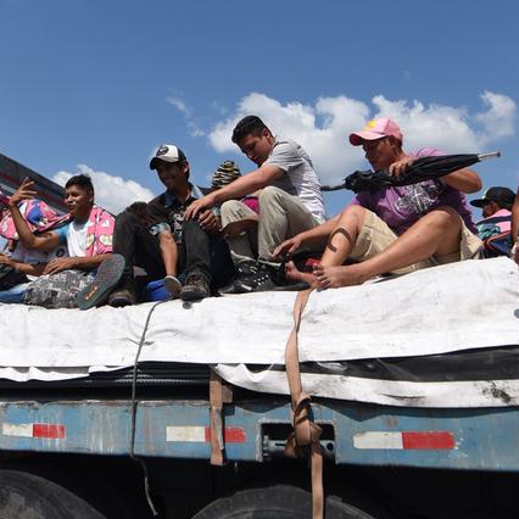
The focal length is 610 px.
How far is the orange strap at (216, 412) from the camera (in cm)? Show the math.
Endpoints: (215, 371), (215, 465)
Physical span ~ 36.2 cm
Apparent span = 465 - 371 = 94 px
Distance from the camera = focal length * physical span / apparent span = 610 * 36.2 / 94 = 234.9 cm
